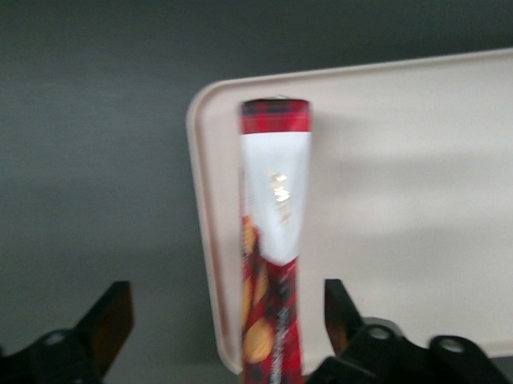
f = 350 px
Taken left-right from the claw, the red cookie box at (271, 250) is located 24 mm to the right.
In the photo, the cream-white tray at (409, 205) is found to the right of the gripper.
Relative to where the jaws point in the wrist view, the red cookie box at (271, 250) is 5 mm up.
